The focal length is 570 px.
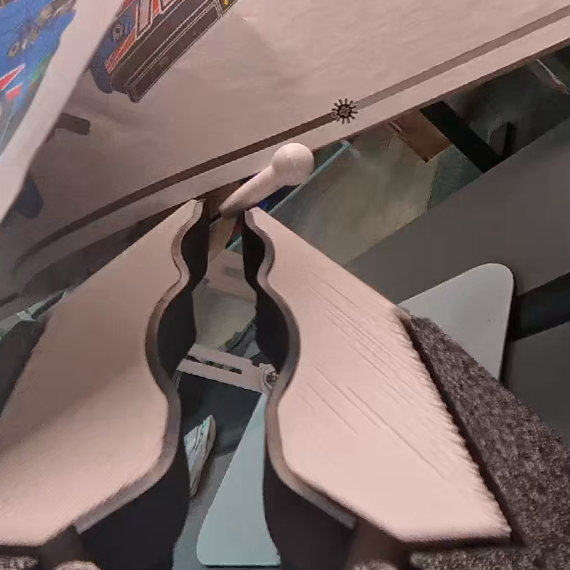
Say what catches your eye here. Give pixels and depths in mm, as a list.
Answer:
- small white ball-ended pin (275, 173): 139 mm

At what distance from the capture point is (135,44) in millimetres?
146

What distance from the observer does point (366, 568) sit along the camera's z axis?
0.063m

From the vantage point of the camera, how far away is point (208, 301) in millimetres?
1680

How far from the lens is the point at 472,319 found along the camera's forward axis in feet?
1.001
